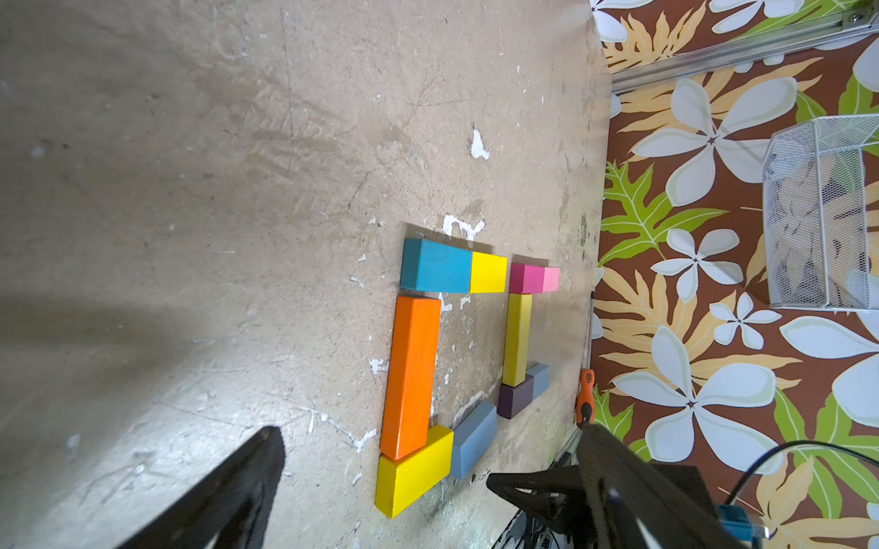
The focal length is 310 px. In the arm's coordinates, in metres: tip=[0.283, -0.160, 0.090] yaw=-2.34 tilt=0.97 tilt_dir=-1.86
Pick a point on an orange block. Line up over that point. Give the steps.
Orange block: at (411, 374)
Going straight down, the gripper lands at: (300, 377)
Offset right in the picture ≈ 0.061 m
Offset up in the picture ≈ -0.015 m
Picture right, in the arm's axes = (cos(yaw), sin(yaw)) = (cos(-2.34), sin(-2.34)) = (-0.696, -0.718)
Picture up, in the arm's axes = (-sin(yaw), cos(yaw)) = (0.718, -0.696)
Move = offset right × picture right + offset up × picture up = 0.061 × (-0.696, -0.718) + (-0.015) × (0.718, -0.696) = (-0.053, -0.033) m
Goal = tip + move = (0.283, -0.160) + (-0.053, -0.033) = (0.230, -0.193) m
Distance to move = √((-0.053)² + (-0.033)²) = 0.062 m
Lined up to begin with (within 0.02 m)? 0.062 ≥ 0.02, so no
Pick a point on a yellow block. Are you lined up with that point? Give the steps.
Yellow block: at (413, 470)
Going straight down, the gripper lands at: (300, 377)
Offset right in the picture ≈ 0.063 m
Offset up in the picture ≈ -0.074 m
Picture right, in the arm's axes = (cos(yaw), sin(yaw)) = (cos(-2.34), sin(-2.34)) = (-0.696, -0.718)
Picture up, in the arm's axes = (-sin(yaw), cos(yaw)) = (0.718, -0.696)
Move = offset right × picture right + offset up × picture up = 0.063 × (-0.696, -0.718) + (-0.074) × (0.718, -0.696) = (-0.097, 0.006) m
Goal = tip + move = (0.283, -0.160) + (-0.097, 0.006) = (0.186, -0.154) m
Distance to move = √((-0.097)² + 0.006²) = 0.097 m
Lined up (within 0.02 m)? 0.097 ≥ 0.02, so no
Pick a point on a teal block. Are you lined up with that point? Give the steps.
Teal block: at (435, 266)
Going straight down, the gripper lands at: (300, 377)
Offset right in the picture ≈ 0.082 m
Offset up in the picture ≈ 0.045 m
Picture right, in the arm's axes = (cos(yaw), sin(yaw)) = (cos(-2.34), sin(-2.34)) = (-0.696, -0.718)
Picture up, in the arm's axes = (-sin(yaw), cos(yaw)) = (0.718, -0.696)
Move = offset right × picture right + offset up × picture up = 0.082 × (-0.696, -0.718) + 0.045 × (0.718, -0.696) = (-0.025, -0.090) m
Goal = tip + move = (0.283, -0.160) + (-0.025, -0.090) = (0.258, -0.250) m
Distance to move = √((-0.025)² + (-0.090)²) = 0.093 m
Lined up (within 0.02 m)? 0.093 ≥ 0.02, so no
